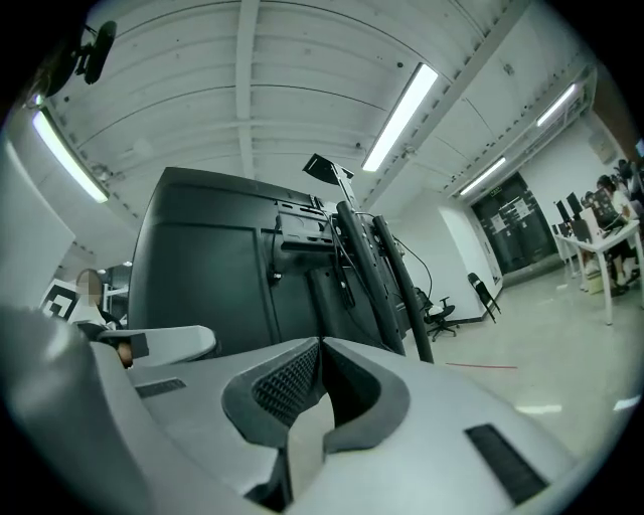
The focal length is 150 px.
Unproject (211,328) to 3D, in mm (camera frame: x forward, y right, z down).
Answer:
(242, -210, 128)

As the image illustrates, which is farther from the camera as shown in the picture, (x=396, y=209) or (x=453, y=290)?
(x=396, y=209)

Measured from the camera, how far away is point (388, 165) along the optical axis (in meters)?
1.923

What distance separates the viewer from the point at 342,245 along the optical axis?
0.433 metres

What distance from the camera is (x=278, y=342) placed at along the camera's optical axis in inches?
11.68

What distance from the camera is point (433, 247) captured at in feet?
9.027

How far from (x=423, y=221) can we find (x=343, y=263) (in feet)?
11.043

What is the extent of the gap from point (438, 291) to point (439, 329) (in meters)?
0.789

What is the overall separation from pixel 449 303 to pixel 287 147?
3781mm

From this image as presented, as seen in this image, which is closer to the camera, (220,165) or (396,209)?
(220,165)

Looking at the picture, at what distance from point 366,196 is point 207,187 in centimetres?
270.2

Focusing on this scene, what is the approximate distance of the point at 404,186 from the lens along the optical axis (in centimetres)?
245.1

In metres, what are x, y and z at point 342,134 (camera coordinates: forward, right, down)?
(1.374, 0.241, -1.414)

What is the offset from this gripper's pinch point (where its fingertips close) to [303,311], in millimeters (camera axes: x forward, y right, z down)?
(258, -36, 69)

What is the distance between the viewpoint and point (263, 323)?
0.301m

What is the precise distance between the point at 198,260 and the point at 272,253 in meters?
0.175

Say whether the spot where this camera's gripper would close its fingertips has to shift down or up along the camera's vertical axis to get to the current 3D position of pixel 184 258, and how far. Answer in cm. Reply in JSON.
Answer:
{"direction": "up", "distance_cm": 6.2}

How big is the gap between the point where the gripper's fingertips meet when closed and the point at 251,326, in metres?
0.240

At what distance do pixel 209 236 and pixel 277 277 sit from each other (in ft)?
0.618

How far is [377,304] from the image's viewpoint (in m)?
0.382

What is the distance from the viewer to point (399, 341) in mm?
351

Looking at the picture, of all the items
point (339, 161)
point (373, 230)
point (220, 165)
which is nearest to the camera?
point (373, 230)

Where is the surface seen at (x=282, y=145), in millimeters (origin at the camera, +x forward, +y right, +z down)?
(1363, -412, -1253)

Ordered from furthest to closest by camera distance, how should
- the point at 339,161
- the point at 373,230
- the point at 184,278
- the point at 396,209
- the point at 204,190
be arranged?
1. the point at 396,209
2. the point at 339,161
3. the point at 373,230
4. the point at 204,190
5. the point at 184,278

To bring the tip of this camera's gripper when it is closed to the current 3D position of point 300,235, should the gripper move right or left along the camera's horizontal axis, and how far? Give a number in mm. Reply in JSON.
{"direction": "left", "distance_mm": 41}

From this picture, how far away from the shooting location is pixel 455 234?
2422 millimetres

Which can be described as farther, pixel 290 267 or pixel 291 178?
pixel 291 178
